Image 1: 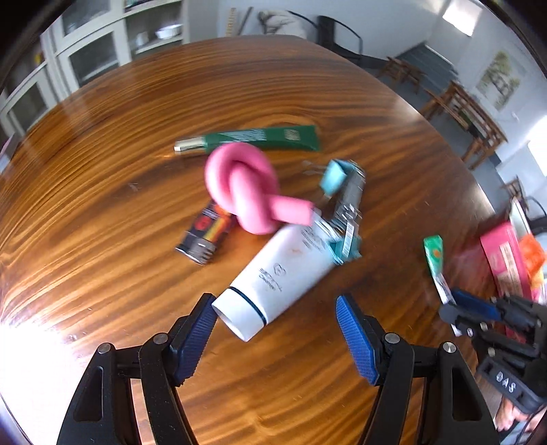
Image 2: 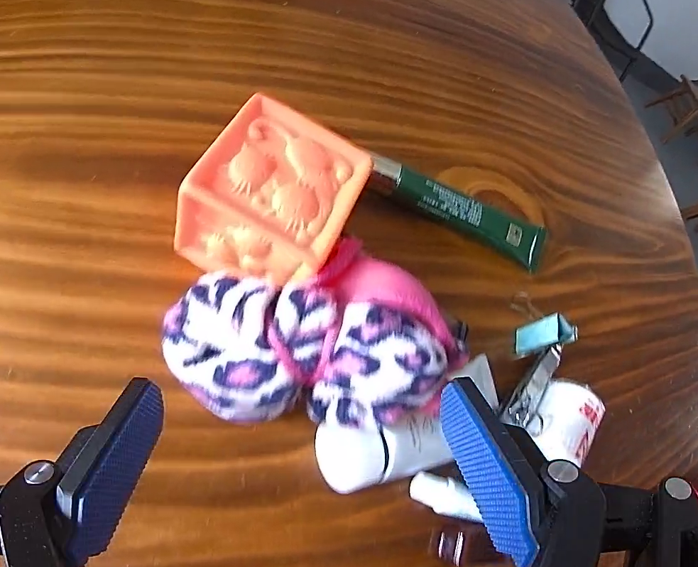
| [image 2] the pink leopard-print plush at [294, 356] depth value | 13 centimetres |
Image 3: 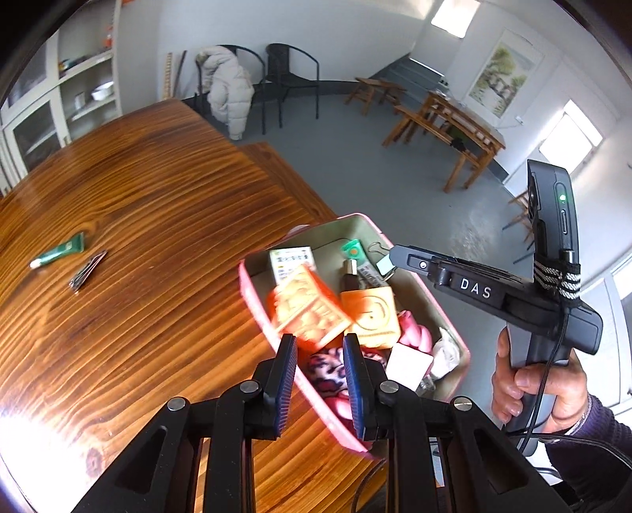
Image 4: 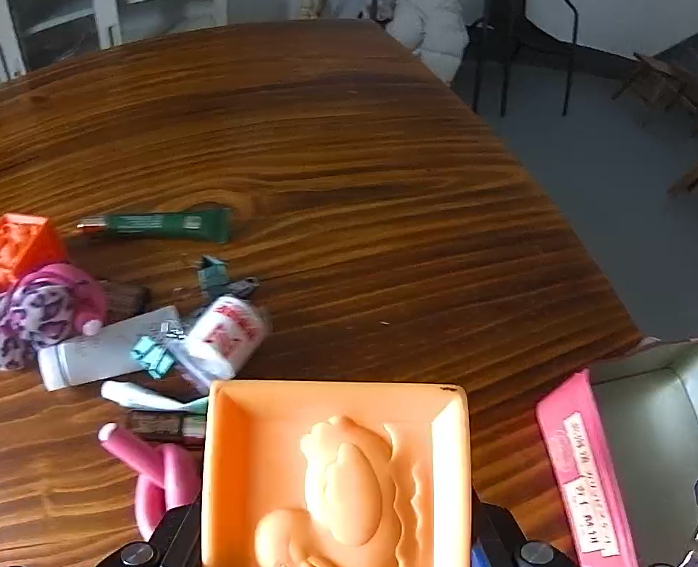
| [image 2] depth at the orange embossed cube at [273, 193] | 14 centimetres |
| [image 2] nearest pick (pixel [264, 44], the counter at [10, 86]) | the counter at [10, 86] |
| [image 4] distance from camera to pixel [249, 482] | 8 centimetres |
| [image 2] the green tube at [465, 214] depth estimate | 22 centimetres |
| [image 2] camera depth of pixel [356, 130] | 23 centimetres |
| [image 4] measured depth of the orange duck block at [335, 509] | 8 centimetres |
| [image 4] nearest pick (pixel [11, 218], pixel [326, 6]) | pixel [11, 218] |
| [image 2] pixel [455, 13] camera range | 33 centimetres |
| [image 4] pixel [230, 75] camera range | 51 centimetres |
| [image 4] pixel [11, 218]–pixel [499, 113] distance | 216 centimetres |
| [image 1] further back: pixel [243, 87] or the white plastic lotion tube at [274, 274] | pixel [243, 87] |
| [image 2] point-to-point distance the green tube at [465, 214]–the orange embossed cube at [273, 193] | 12 centimetres |
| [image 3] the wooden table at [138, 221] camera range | 28 centimetres |
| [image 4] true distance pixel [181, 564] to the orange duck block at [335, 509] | 3 centimetres |
